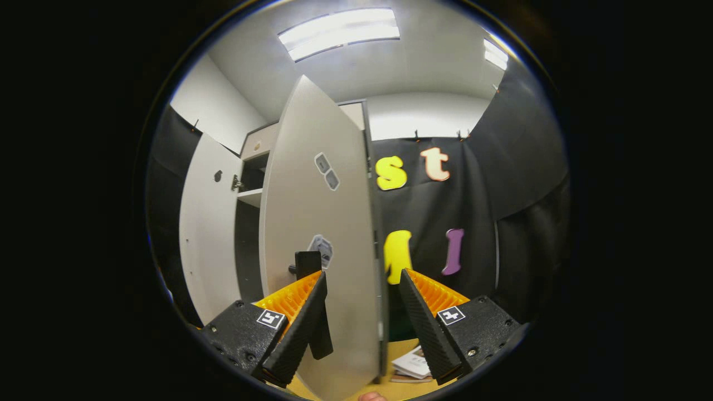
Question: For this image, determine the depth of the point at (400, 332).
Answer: Approximately 68.7 cm.

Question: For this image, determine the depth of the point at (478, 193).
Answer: Approximately 78.2 cm.

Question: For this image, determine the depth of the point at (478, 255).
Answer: Approximately 73.0 cm.

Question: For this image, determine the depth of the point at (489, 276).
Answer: Approximately 68.6 cm.

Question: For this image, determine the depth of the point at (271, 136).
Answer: Approximately 48.2 cm.

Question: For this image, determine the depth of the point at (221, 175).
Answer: Approximately 38.6 cm.

